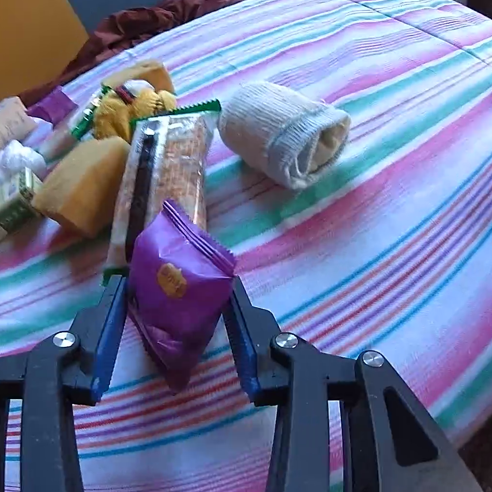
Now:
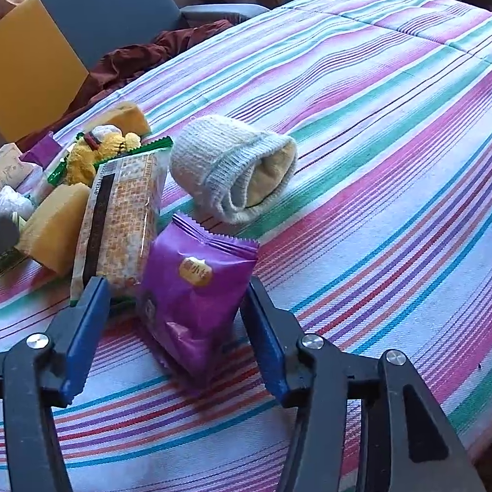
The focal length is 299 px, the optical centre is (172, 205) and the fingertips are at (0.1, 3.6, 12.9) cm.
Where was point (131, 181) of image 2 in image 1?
[180, 142]
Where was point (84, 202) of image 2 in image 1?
[122, 160]
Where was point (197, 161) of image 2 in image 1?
[262, 124]
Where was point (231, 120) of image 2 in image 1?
[286, 89]
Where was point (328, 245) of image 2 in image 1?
[379, 215]
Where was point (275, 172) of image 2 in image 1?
[332, 143]
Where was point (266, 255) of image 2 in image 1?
[324, 221]
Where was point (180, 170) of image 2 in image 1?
[239, 131]
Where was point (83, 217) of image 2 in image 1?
[123, 176]
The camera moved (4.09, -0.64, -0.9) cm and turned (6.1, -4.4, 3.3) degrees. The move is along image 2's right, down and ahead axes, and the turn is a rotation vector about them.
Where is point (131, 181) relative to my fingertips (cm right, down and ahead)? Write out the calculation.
Match in image 1: (180, 142)
Lens distortion: small
Corrected for the turn = (180, 142) rotated by (-6.1, 4.4, -3.3) degrees = (200, 173)
Shift in x = 200 − 131 = 69 px
Pixels from centre = 200 − 172 = 28 px
Depth = (focal length × move right − pixels from centre × move ahead) / shift = (299 × 4.09 − 28 × (-0.9)) / 69 = (1222.91 − (-25.2)) / 69 = 1248.11 / 69 = 18.1 cm
Right of the camera = (x − centre x) × depth / focal length = (131 − 172) × 18.1 / 299 = -2.5 cm
Down from the camera = (y − centre y) × depth / focal length = (181 − 205) × 18.1 / 299 = -1.5 cm
From the fingertips = (right, down, depth) − fingertips = (-2.5, -1.5, 18.1) − (0.1, 3.6, 12.9) = (-2.6, -5.1, 5.2) cm
Between the fingers? no
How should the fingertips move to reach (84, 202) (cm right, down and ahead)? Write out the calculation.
Match in image 1: (122, 160)
Lens distortion: small
Corrected for the turn = (122, 160) rotated by (-6.1, 4.4, -3.3) degrees = (144, 195)
Shift in x = 144 − 84 = 60 px
Pixels from centre = 144 − 172 = -28 px
Depth = (focal length × move right − pixels from centre × move ahead) / shift = (299 × 4.09 − (-28) × (-0.9)) / 60 = (1222.91 − 25.2) / 60 = 1197.71 / 60 = 20.0 cm
Right of the camera ≈ -6.2 cm
Down from the camera ≈ -0.2 cm
From the fingertips = (right, down, depth) − fingertips = (-6.2, -0.2, 20.0) − (0.1, 3.6, 12.9) = (-6.3, -3.8, 7.1) cm
Between the fingers? no
